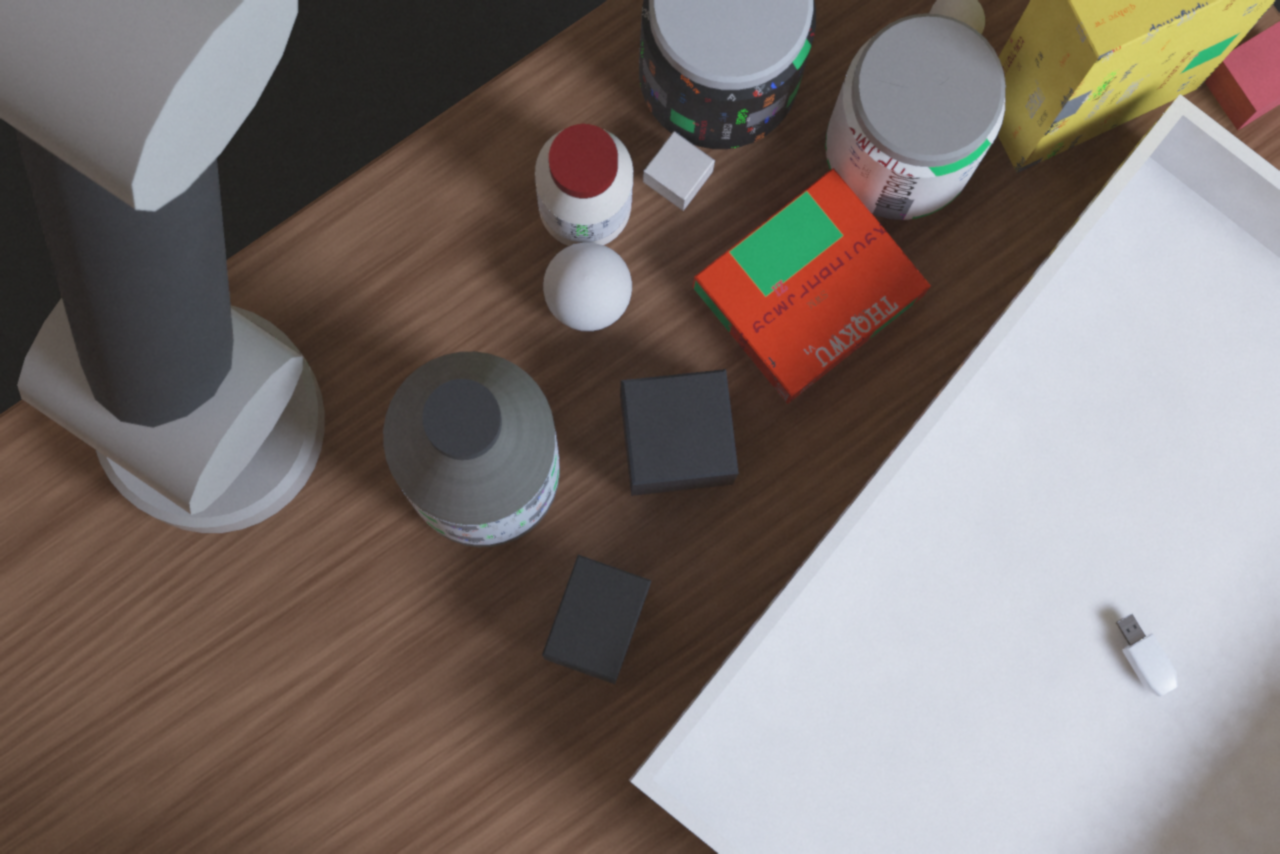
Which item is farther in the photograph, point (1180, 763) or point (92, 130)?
point (1180, 763)

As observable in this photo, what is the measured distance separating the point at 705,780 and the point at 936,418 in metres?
0.195

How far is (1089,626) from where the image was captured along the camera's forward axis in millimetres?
1122

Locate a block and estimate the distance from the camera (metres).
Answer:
(596, 619), 1.073 metres

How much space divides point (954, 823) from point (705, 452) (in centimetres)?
20.1

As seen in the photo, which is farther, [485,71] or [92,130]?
[485,71]

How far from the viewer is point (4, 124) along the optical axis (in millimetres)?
1816

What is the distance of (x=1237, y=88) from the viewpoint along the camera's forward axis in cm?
112.8

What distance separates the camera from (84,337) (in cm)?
88.3

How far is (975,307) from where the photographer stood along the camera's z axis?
1143 millimetres

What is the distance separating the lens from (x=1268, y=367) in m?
1.139

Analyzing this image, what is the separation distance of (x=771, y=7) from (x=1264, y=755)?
0.400 m

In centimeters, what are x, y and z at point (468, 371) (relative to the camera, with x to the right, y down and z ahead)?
(-6.8, -2.2, 99.2)

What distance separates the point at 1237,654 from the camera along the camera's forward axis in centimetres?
112.1

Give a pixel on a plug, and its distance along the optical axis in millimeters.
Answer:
(1147, 657), 1107 millimeters

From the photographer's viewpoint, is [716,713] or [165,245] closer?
[165,245]

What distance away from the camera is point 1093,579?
1.124m

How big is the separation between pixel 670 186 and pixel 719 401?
106 millimetres

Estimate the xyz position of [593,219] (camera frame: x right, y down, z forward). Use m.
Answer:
(-0.020, -0.090, 1.084)
